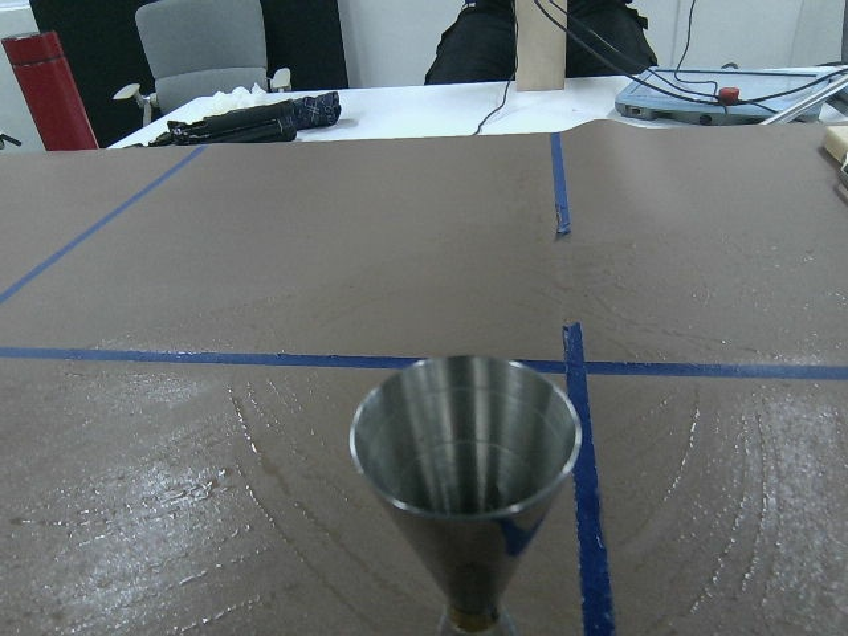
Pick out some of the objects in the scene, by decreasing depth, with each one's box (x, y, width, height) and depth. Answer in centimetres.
gray office chair: [114, 0, 176, 125], 221.5 cm
white crumpled tissue: [205, 83, 64, 34], 122.6 cm
black folded umbrella: [148, 91, 193, 56], 102.6 cm
red cylinder: [3, 32, 95, 119], 75.7 cm
silver metal jigger: [350, 356, 230, 280], 14.9 cm

